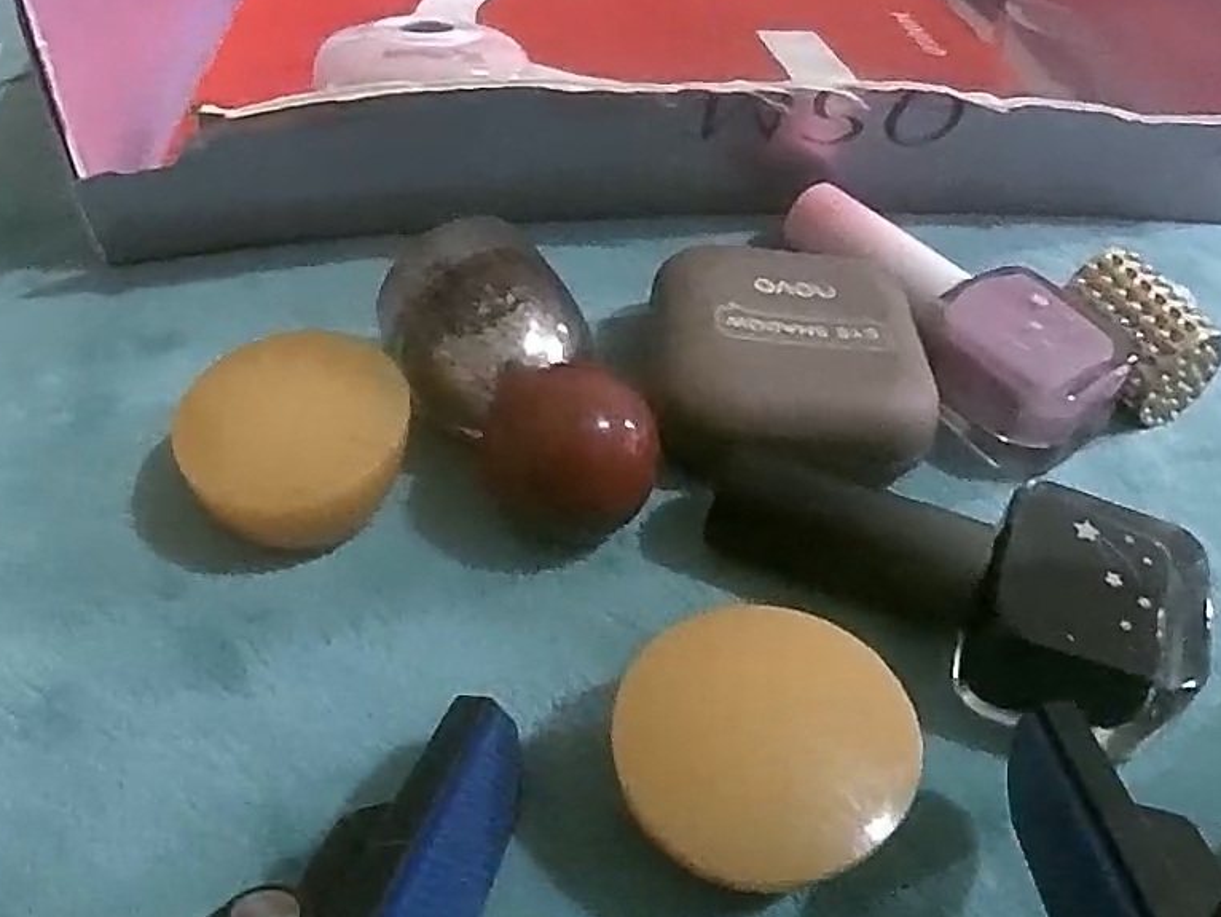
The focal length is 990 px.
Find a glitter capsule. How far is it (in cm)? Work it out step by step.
Position in the image: (480, 305)
Edge pixels: (403, 371), (545, 260)
Size in pixels = sqrt((545 - 403)^2 + (371 - 260)^2) = 180 px
Real size: about 2.9 cm
Depth = focal length * real size / size in pixels = 990 * 2.9 / 180 = 15.9 cm
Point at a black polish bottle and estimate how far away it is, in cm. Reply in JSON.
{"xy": [1020, 590], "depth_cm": 13.3}
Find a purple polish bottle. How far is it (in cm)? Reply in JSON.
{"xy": [1020, 359], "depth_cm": 17.2}
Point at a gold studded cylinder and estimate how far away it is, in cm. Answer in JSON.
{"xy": [1151, 327], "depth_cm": 18.4}
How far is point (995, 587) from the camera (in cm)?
13.3
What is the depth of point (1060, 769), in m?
0.096
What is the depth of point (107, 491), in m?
0.136
